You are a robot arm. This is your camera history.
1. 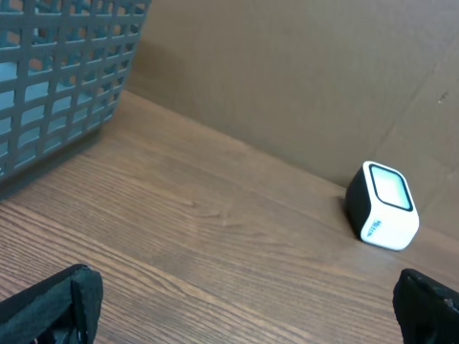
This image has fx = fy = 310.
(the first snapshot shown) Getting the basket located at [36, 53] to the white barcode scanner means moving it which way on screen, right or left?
Right.
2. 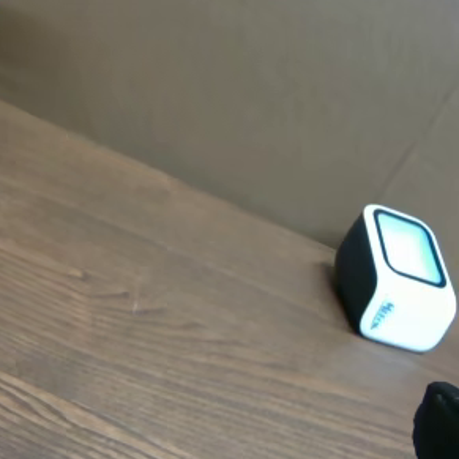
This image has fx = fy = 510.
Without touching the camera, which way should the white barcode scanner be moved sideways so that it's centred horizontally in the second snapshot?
Left.
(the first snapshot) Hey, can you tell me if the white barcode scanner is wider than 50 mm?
Yes.
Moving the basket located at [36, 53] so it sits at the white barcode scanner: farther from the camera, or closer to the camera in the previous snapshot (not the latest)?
Farther.
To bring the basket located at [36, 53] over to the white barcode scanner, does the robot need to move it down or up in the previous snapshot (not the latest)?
Down.
